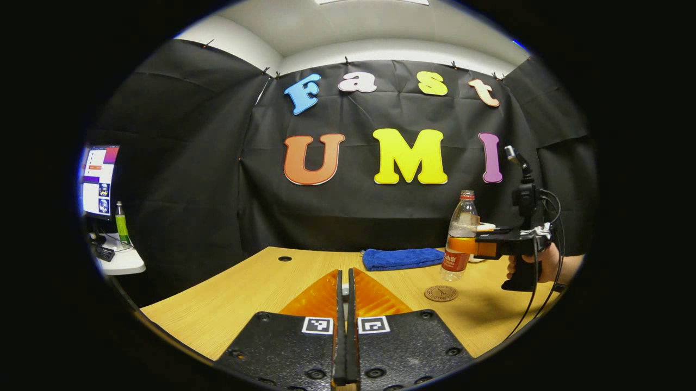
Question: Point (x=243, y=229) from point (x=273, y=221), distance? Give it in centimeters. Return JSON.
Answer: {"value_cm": 17.8}

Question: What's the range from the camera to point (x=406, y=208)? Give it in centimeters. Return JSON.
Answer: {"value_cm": 71.2}

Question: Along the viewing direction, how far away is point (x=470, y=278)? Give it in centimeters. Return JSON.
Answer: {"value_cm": 37.0}

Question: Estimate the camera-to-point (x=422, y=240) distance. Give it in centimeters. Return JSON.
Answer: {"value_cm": 71.1}

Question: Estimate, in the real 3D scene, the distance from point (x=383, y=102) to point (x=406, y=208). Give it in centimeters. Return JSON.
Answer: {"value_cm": 63.3}

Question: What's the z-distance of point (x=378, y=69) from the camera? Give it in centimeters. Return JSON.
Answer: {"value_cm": 82.1}

